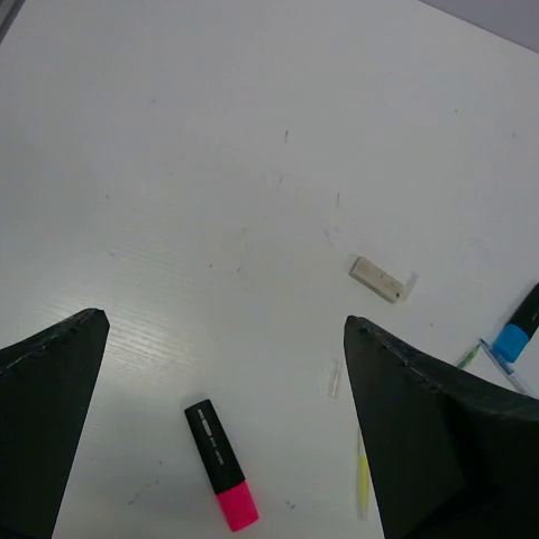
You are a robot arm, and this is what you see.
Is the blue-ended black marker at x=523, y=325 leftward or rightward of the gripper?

Right, I think.

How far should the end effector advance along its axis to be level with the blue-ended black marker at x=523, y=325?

167 millimetres from the fingertips.

